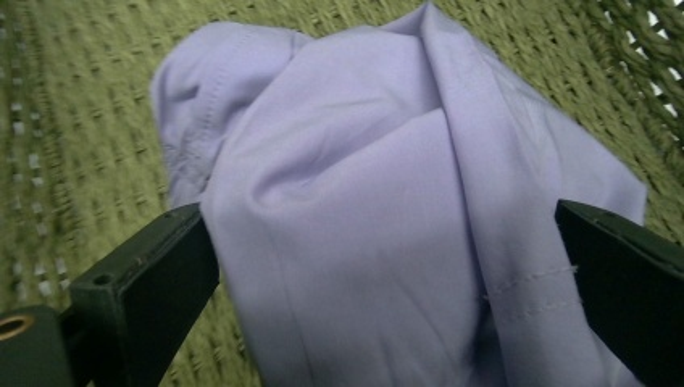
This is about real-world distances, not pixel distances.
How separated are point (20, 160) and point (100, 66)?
0.186 ft

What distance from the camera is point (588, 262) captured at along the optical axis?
76mm

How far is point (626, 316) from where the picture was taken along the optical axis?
0.07 metres

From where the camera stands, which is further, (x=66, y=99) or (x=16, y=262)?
(x=66, y=99)

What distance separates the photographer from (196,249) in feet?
0.26

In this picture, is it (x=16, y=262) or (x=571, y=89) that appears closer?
(x=16, y=262)

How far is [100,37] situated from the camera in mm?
173

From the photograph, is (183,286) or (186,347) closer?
(183,286)

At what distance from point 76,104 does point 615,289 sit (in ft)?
0.71

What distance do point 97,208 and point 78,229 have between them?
12mm

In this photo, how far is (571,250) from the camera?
80 millimetres

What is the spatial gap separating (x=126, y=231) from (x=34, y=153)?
5.4 cm

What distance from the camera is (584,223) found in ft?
0.25

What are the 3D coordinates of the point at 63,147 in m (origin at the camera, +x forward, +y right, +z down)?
(0.164, -0.132, -0.022)

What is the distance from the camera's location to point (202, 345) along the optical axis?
0.473 ft

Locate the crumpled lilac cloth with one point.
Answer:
[387,224]

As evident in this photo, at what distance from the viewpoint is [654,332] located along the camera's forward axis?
0.06 metres

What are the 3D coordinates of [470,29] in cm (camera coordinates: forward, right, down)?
(15.6, 5.7, -7.3)
